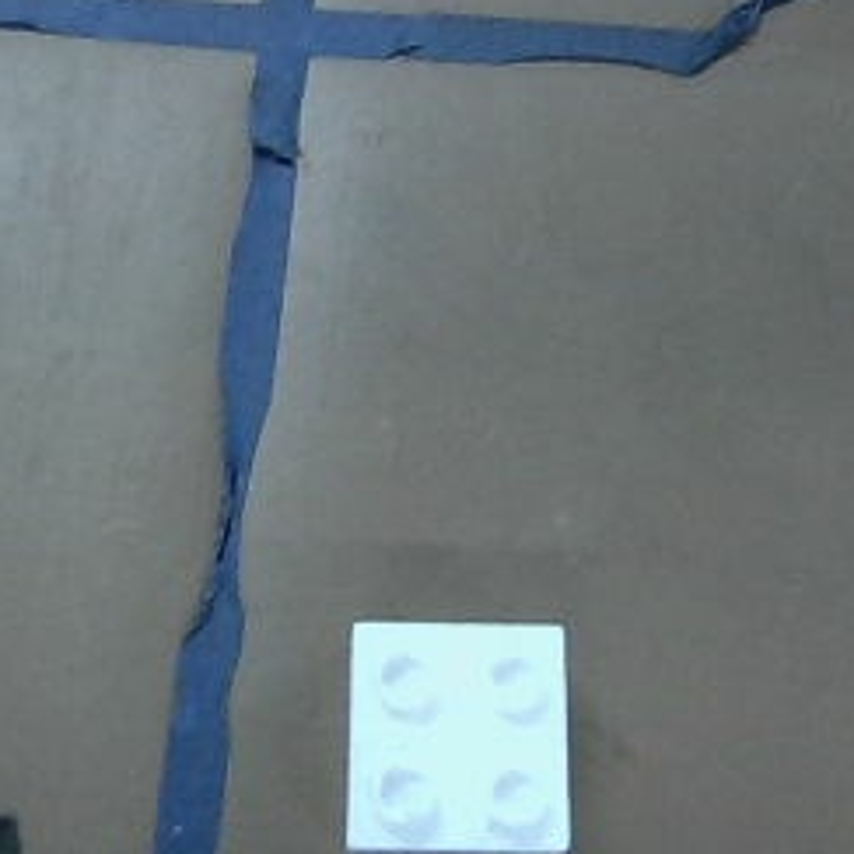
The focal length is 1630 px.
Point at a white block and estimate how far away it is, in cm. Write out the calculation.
Pixel: (456, 701)
Edges: (458, 624), (458, 852)
Apparent span = 852 - 624 = 228 px
Real span ≈ 3.2 cm
Depth = focal length · real span / apparent span = 1630 · 3.2 / 228 = 22.9 cm
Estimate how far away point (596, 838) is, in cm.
25.1
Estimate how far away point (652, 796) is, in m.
0.253
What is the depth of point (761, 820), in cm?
25.1
